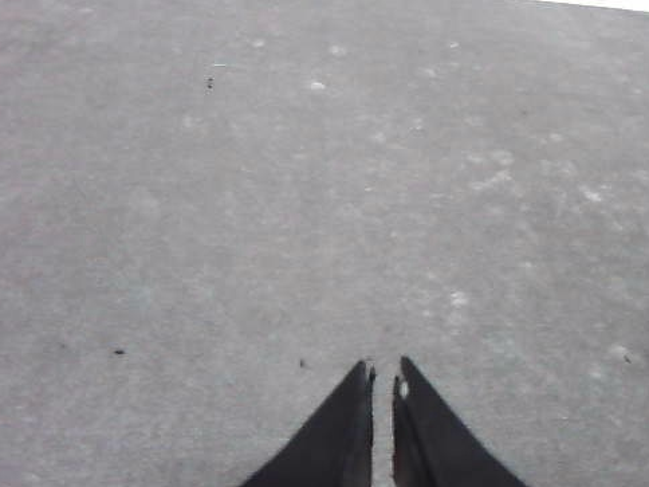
- camera-nearest of the spot at [133, 18] and the spot at [453, 118]: The spot at [453, 118]
- farther object (the spot at [242, 295] | the spot at [310, 26]): The spot at [310, 26]
- the spot at [185, 344] z distance from camera: 10.4 in
- distance from camera to the spot at [547, 396]: 10.0 in
- camera range to the spot at [459, 472]: 3.2 in
